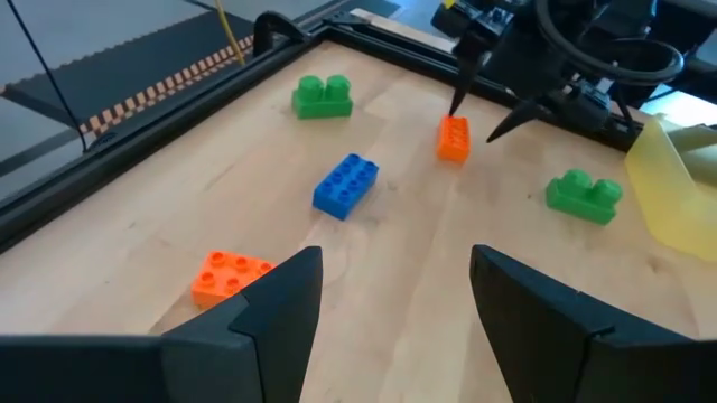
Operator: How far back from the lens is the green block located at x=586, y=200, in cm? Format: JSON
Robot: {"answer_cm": 37}
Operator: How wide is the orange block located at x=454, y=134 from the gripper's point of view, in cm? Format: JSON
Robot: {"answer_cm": 4}
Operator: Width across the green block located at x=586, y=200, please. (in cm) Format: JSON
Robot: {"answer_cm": 4}
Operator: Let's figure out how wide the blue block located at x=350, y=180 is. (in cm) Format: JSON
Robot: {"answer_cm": 3}
